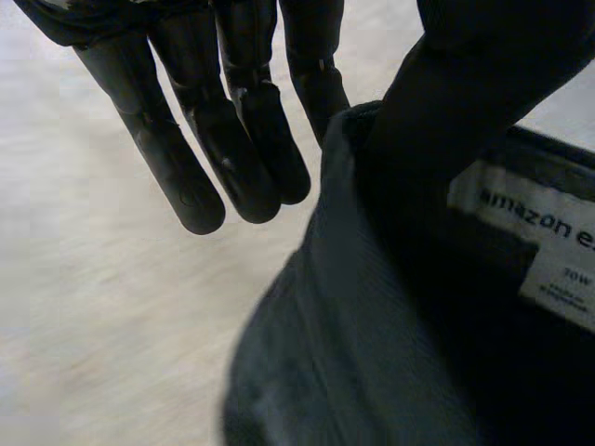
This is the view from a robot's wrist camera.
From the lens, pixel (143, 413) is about 54.7 centimeters away.
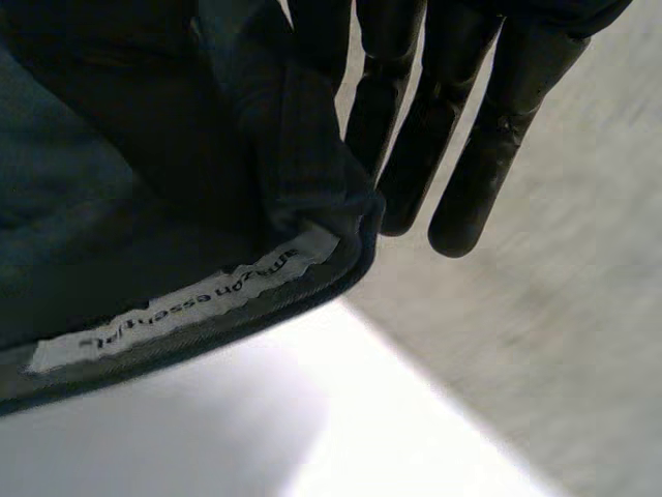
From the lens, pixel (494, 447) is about 42.7 centimeters away.
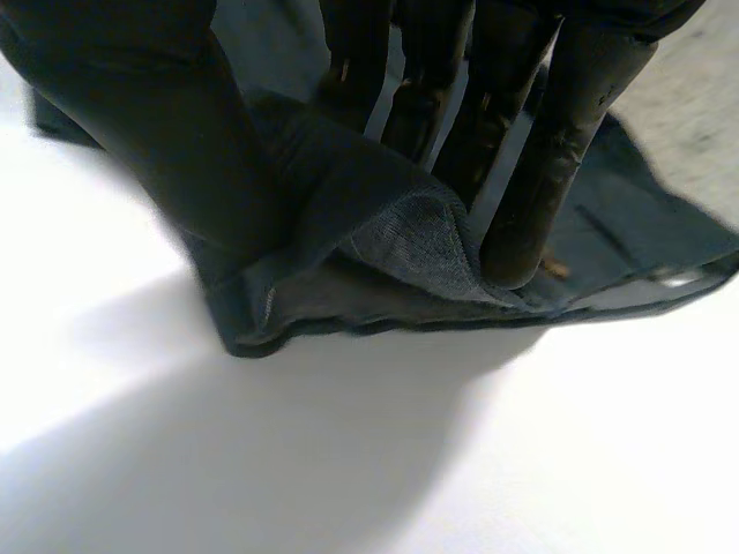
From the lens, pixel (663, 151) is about 56.9 centimeters away.
